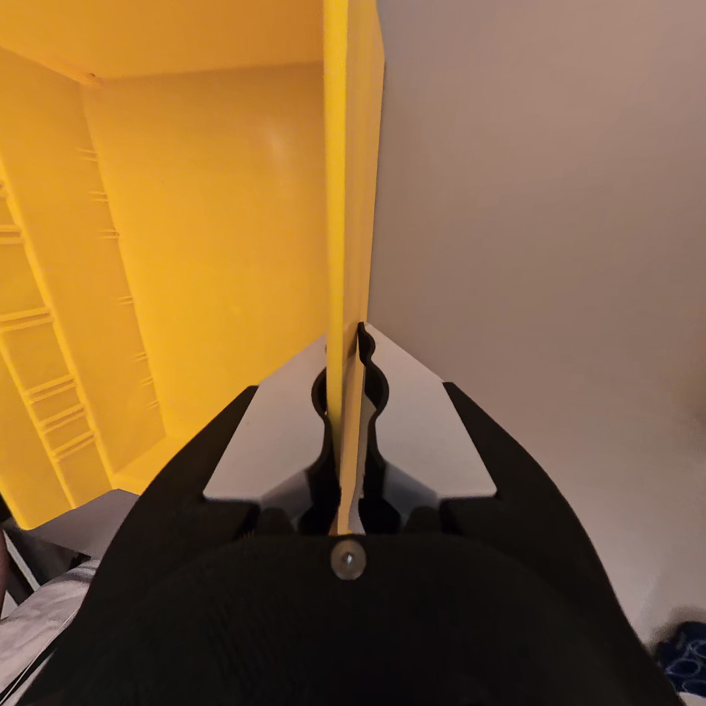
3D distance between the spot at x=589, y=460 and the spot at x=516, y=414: 51mm
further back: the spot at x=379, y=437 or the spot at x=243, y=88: the spot at x=243, y=88
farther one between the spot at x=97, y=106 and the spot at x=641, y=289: the spot at x=97, y=106
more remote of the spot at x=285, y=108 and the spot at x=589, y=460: the spot at x=589, y=460
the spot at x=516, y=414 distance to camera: 181mm
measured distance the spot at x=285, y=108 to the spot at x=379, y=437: 167mm
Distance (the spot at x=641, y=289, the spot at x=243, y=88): 220mm
